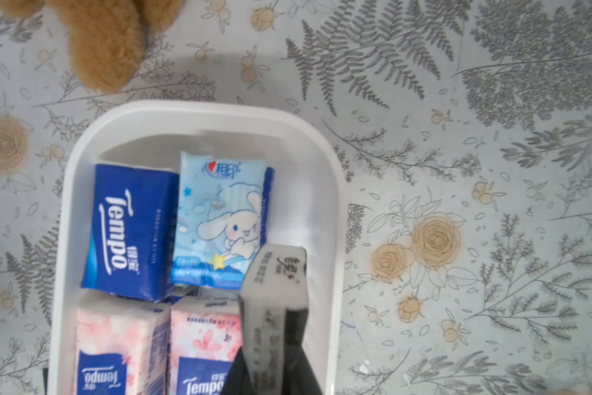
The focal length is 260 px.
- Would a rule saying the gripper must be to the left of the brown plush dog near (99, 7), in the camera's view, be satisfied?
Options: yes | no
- no
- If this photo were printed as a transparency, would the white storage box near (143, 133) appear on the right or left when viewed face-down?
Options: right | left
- right
